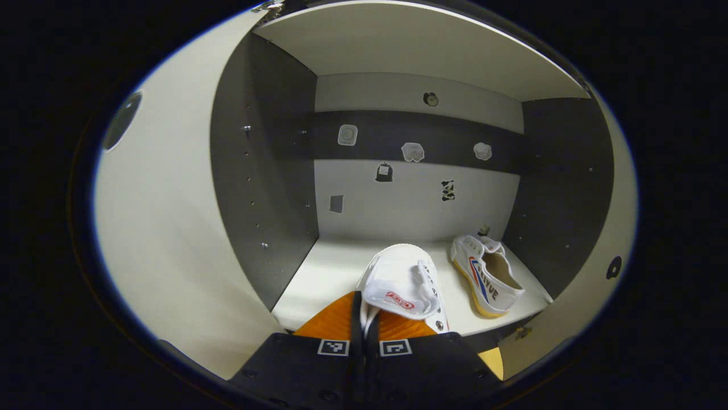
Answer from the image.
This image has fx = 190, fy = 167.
Operator: Work out which of the surface at <491, 281> and the surface at <464, 248> is closer to the camera.
Robot: surface at <491, 281>
Operator: What's the camera's distance to the surface at <301, 309> in cm? Leave out the unit.
Robot: 22.5
Operator: Depth of the cabinet shelf at <330, 273> from the viewer in cm? Leave out the unit.
Robot: 31.8
Operator: How far back from the lens is the surface at <354, 258> in cm? Leave out the unit.
Robot: 37.1
Operator: What is the distance between the surface at <301, 309> and the cabinet shelf at <330, 273>, measured point to point in cm? Leave out the unit.
Robot: 10.4
Operator: Could you estimate how far the surface at <303, 230> is from the camera in cm? Leave out the unit.
Robot: 34.5
